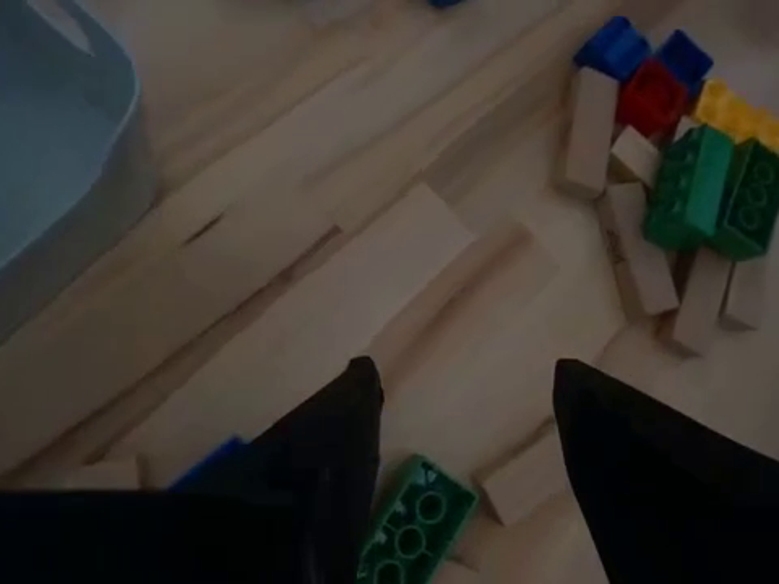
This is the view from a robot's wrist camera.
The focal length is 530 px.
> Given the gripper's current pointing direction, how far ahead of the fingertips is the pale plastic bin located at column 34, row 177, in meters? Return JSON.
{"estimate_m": 0.134}
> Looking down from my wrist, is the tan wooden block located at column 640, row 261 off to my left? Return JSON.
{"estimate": false}
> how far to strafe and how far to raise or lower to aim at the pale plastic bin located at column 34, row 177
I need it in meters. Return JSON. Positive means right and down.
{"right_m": -0.181, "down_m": -0.027}
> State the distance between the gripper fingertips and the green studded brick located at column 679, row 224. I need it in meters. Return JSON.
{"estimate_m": 0.209}
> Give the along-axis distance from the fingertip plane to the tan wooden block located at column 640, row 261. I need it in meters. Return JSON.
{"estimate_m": 0.184}
